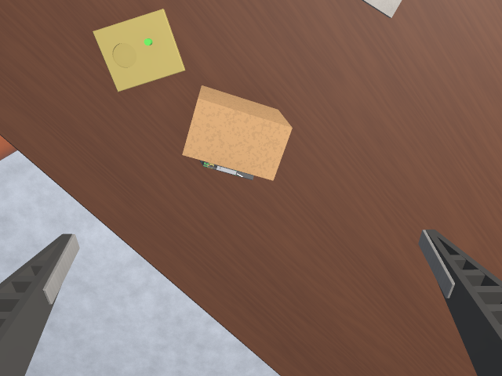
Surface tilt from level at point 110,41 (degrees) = 0 degrees
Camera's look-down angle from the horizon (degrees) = 69 degrees
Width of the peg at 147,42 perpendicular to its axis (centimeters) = 0.6 cm
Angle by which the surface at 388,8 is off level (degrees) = 0 degrees
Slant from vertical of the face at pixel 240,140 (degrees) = 90 degrees
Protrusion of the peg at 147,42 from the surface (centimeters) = 1.0 cm
